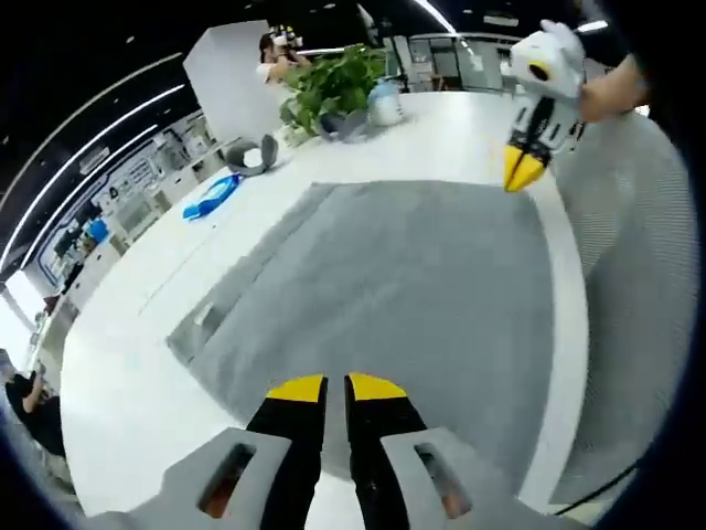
[request] What's the distance to the grey terry towel at (386, 293) from the camera position? Use inches. Answer in JSON.
[reply] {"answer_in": 8.0}
[request] Identify whichever of the spot at pixel (338, 76) and the spot at pixel (323, 339) lies farther from the camera. Answer in JSON.
[reply] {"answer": "spot at pixel (338, 76)"}
[request] the depth at the spot at pixel (292, 191)? Use inches. Answer in JSON.
[reply] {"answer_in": 16.9}
[request] Along the viewing direction, how far away is the spot at pixel (340, 195)? Use inches. Answer in JSON.
[reply] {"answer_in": 14.2}
[request] From the camera's point of view, how much farther is the spot at pixel (179, 298) than the spot at pixel (441, 262)? Use inches. Answer in JSON.
[reply] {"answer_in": 2.7}
